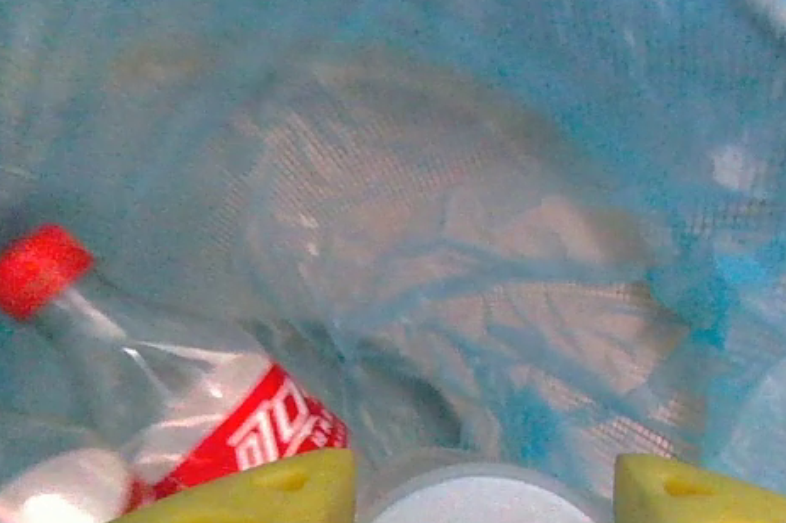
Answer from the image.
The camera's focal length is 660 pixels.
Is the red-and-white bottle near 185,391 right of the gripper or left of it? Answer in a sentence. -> With the gripper as reference, the red-and-white bottle near 185,391 sits to the left.
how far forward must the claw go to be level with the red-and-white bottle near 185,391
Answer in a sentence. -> Moving straight along its axis, the tool tip reaches the level of the red-and-white bottle near 185,391 after 0.102 m.
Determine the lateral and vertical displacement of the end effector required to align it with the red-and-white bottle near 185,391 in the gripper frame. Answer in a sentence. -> The alignment correction needed for the red-and-white bottle near 185,391 in gripper coordinates is 0.098 m left and 0.068 m down.
